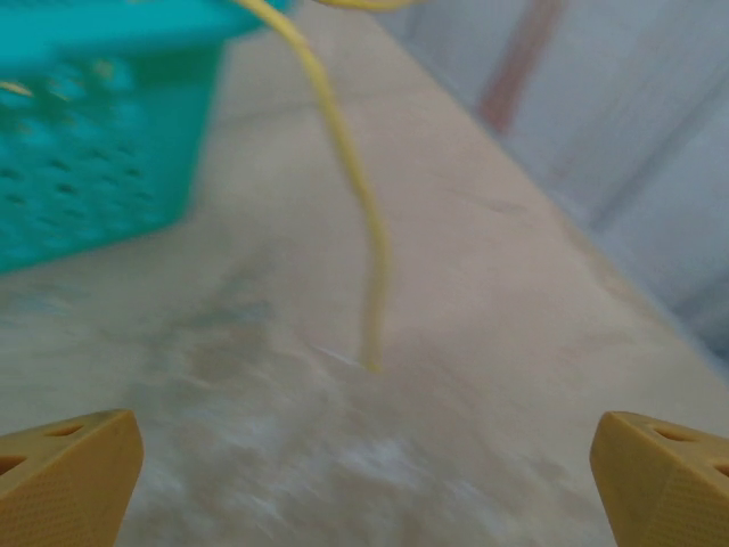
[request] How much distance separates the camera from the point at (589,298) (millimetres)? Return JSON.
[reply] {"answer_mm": 212}
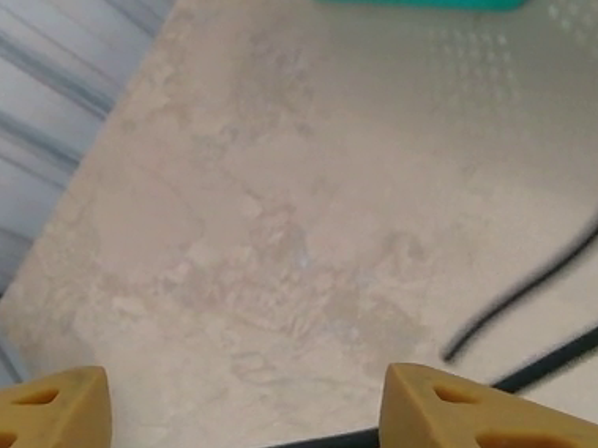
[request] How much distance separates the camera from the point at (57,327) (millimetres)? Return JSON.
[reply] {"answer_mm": 561}
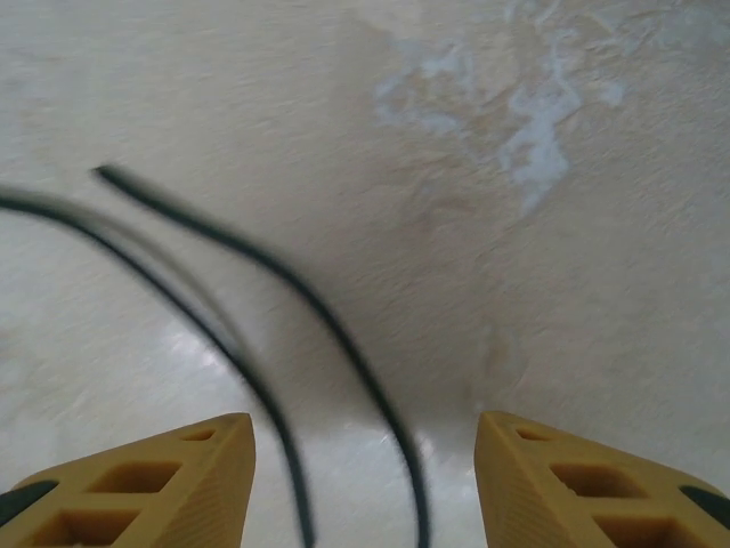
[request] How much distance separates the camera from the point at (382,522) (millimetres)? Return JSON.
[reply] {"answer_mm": 112}
